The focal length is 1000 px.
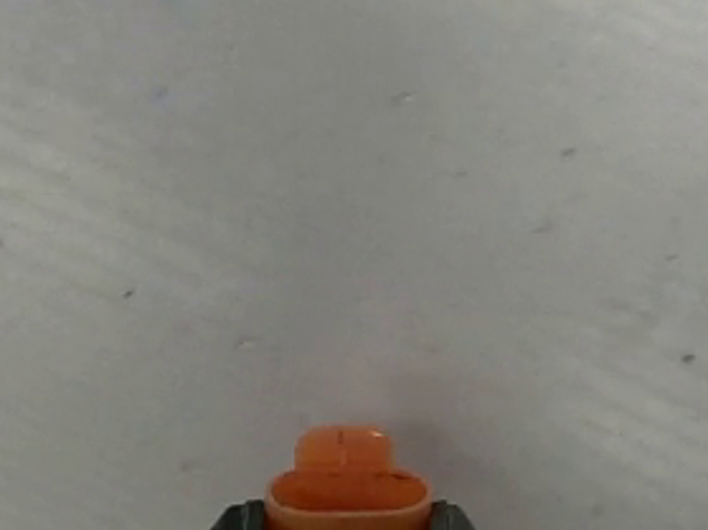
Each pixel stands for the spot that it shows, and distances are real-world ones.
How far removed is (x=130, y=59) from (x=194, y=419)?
0.060m

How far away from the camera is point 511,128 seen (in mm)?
156

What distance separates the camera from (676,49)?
0.497ft

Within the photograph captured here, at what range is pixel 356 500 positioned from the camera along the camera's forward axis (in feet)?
0.446

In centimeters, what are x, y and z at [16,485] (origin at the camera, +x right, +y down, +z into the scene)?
(-6.1, 4.0, 17.6)

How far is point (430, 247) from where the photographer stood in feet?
0.527

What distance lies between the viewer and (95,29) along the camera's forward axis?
0.516 ft

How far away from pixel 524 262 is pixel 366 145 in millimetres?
31

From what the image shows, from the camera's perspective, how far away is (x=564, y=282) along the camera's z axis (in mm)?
160

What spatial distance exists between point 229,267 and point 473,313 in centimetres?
4.0

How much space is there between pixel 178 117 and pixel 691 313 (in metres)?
0.087

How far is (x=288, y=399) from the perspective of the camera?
0.168 m

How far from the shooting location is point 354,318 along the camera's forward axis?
0.164 metres

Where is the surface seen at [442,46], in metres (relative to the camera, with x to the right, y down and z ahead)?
(0.013, -0.032, 0.154)

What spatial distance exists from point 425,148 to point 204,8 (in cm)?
3.9

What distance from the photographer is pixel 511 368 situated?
0.164 metres

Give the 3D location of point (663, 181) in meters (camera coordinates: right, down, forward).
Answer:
(0.048, -0.013, 0.156)
